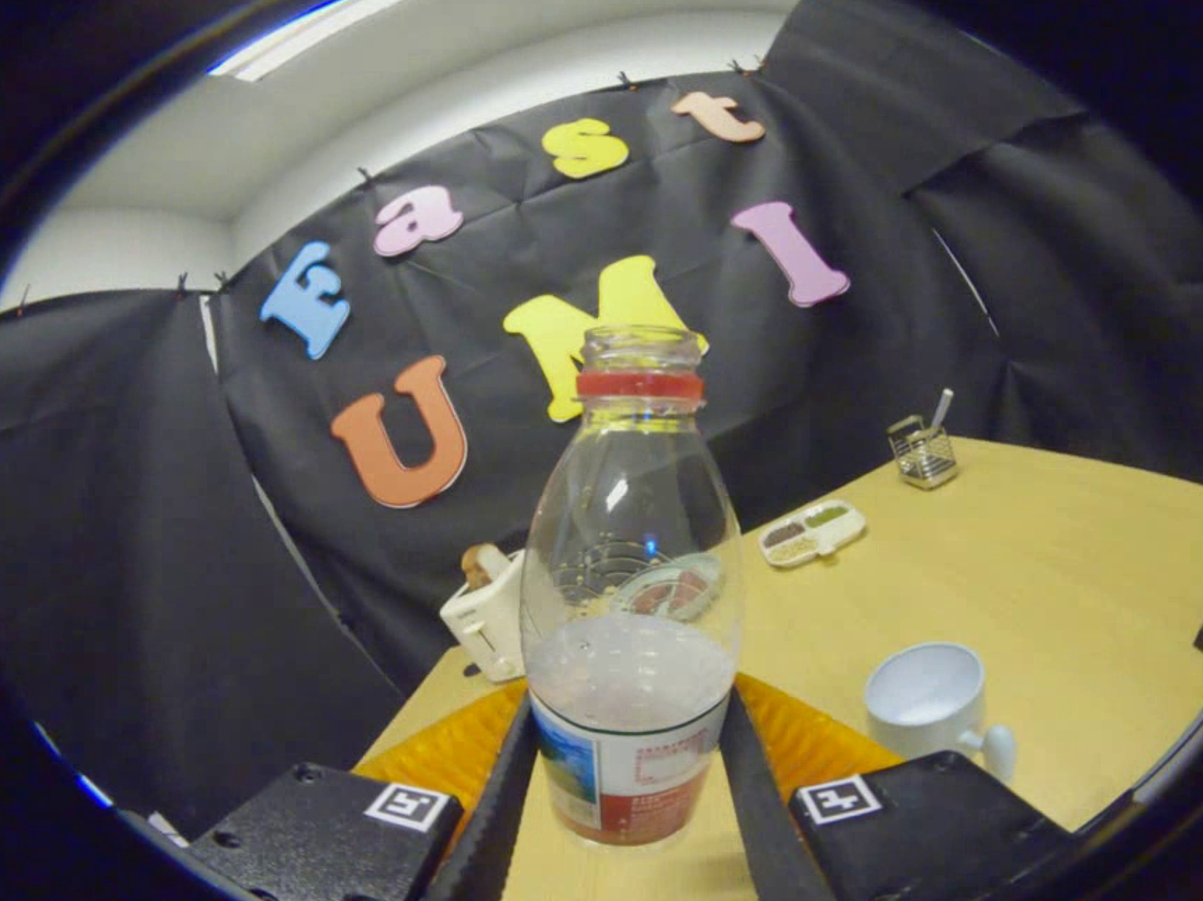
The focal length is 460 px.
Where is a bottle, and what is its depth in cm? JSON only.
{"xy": [630, 556], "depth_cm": 9.7}
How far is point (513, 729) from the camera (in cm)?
10.8
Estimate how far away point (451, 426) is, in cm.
86.3
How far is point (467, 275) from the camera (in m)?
0.845
